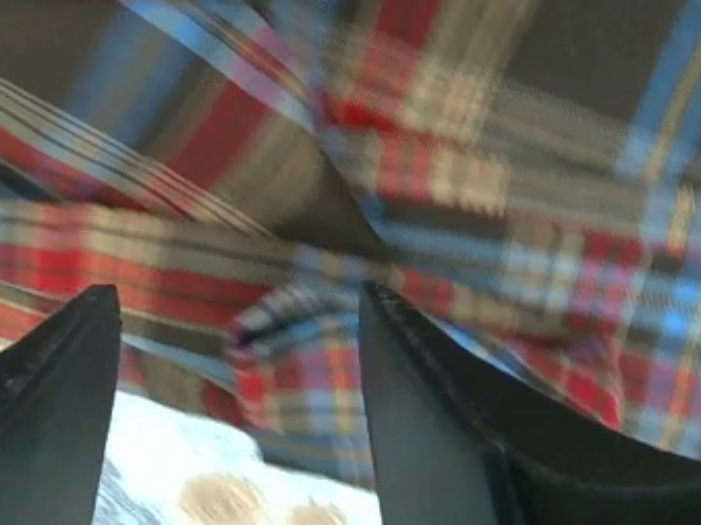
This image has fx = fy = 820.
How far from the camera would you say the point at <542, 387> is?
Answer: 28.0 cm
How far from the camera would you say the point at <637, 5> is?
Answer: 24.4 cm
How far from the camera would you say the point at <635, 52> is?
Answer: 25.0 cm
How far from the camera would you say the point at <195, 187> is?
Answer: 25.6 cm
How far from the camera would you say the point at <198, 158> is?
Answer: 24.8 cm
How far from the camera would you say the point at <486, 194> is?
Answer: 27.2 cm
